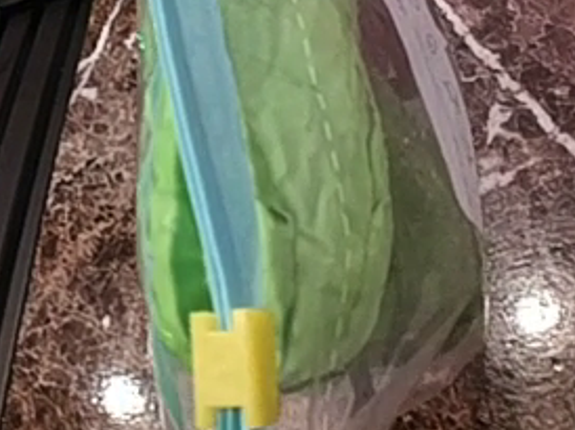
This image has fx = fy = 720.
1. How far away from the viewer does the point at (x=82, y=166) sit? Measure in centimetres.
33.0 cm
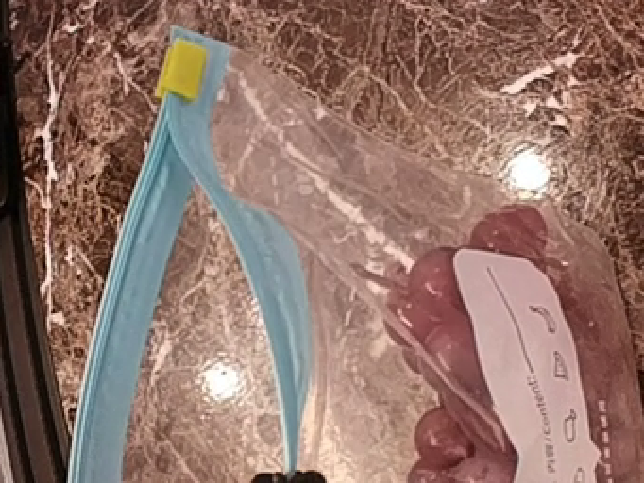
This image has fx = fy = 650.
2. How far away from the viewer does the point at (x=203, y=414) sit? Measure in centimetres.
30.9 cm
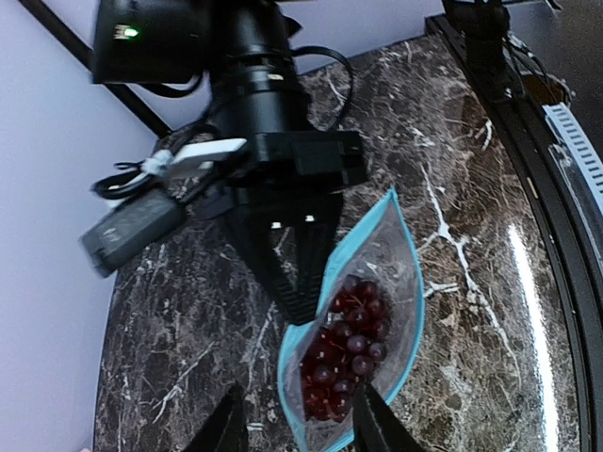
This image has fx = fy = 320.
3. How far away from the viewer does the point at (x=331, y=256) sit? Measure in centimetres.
20.7 cm
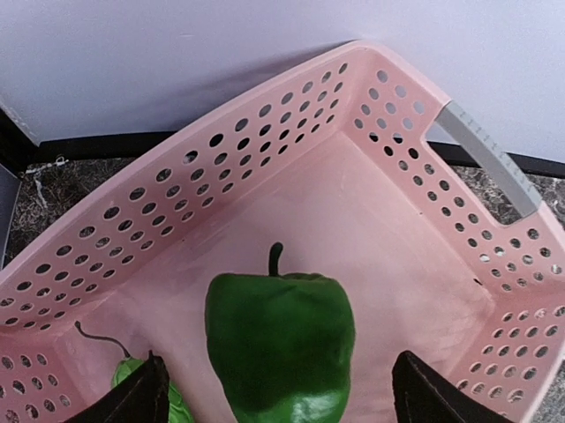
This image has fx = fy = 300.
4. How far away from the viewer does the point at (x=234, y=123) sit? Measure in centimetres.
14.0 cm
